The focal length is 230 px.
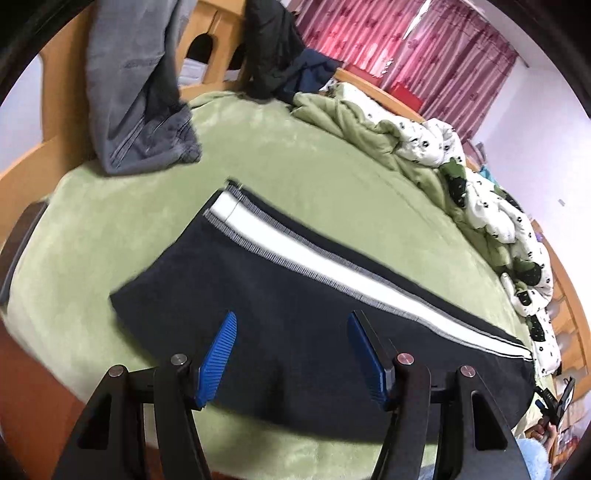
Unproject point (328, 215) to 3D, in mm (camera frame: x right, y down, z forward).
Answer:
(62, -69, 375)

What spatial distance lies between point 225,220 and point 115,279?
0.442 ft

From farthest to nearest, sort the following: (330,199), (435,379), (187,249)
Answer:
1. (330,199)
2. (187,249)
3. (435,379)

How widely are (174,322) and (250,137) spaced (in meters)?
0.44

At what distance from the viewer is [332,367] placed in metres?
0.19

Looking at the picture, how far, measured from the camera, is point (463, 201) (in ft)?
2.31

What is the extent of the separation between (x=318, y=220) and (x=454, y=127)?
2664mm

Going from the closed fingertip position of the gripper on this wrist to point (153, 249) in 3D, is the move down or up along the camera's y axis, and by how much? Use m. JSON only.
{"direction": "up", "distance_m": 0.041}

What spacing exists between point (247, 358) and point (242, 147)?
39.9 cm

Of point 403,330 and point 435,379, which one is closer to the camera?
point 435,379

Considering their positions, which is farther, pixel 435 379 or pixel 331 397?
pixel 331 397

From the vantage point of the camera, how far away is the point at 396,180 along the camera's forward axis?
0.70 metres

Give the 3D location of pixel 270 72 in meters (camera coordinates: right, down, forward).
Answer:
(-0.072, -0.640, 0.597)

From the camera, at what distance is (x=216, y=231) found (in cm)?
23.5

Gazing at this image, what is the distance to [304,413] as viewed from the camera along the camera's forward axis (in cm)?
15.8

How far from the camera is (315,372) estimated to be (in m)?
0.18

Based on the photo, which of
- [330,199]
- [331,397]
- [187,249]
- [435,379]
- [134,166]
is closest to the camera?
[435,379]

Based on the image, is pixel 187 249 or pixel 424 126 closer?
pixel 187 249

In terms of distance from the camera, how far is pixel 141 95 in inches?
9.75

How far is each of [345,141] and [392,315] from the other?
2.264 feet

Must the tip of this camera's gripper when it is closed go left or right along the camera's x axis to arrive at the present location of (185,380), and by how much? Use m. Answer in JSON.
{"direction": "left", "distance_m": 0.037}

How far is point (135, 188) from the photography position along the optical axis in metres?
0.23

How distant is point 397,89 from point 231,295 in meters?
2.40

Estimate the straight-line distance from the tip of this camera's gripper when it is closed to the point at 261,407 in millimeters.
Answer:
92

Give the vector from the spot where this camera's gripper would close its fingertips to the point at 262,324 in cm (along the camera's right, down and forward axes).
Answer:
(-2.5, 2.6, 6.5)

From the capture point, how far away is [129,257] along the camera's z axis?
181mm

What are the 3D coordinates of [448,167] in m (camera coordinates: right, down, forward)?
(0.623, -0.352, 0.690)
